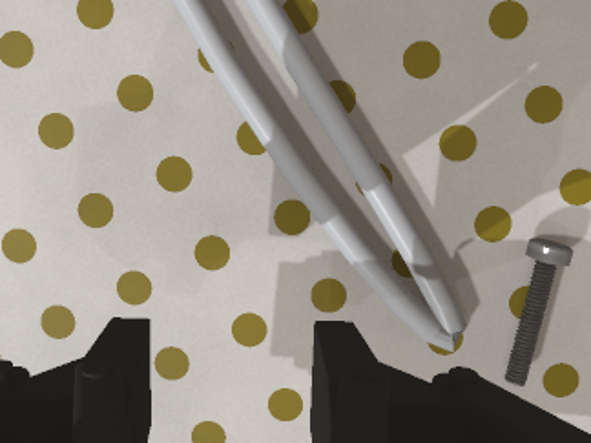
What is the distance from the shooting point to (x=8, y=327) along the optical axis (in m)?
0.179

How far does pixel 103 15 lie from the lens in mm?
165

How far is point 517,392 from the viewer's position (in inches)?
7.28

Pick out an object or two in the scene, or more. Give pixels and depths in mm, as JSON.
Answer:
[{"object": "bolt", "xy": [535, 305], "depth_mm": 174}]

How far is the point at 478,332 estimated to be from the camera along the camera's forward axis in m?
0.182

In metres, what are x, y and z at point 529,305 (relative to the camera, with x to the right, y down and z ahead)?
(0.053, 0.019, 0.174)

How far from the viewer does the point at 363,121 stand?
171mm

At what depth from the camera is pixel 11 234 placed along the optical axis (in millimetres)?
175

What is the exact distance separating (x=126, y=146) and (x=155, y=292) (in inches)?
1.40

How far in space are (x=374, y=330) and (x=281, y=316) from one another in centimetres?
2.2

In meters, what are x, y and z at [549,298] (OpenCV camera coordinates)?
(0.059, 0.018, 0.180)

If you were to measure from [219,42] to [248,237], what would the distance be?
46 mm

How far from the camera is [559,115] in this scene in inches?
6.77

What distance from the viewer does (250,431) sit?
0.186 meters
